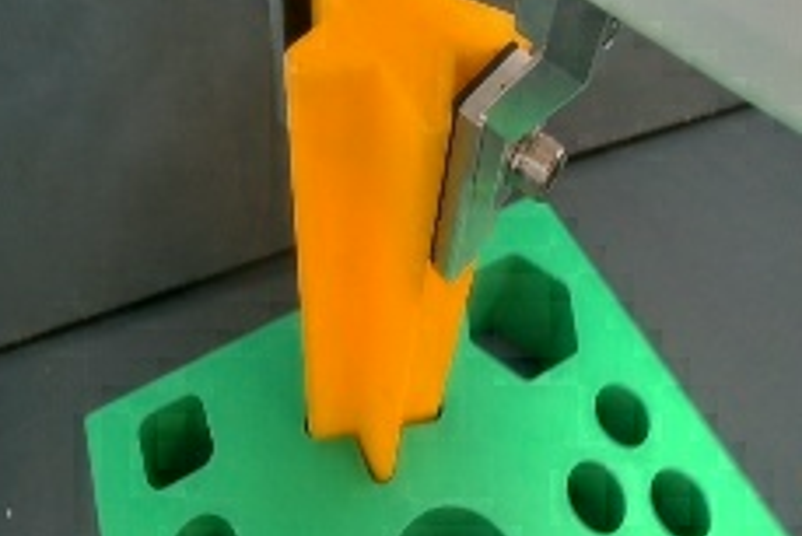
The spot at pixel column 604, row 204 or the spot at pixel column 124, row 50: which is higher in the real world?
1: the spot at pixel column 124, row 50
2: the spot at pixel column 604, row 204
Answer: 1
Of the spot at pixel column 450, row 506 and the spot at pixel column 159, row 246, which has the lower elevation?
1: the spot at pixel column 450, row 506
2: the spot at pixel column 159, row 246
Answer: 2
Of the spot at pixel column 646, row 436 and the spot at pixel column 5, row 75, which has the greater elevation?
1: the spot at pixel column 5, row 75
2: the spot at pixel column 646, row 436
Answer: 1
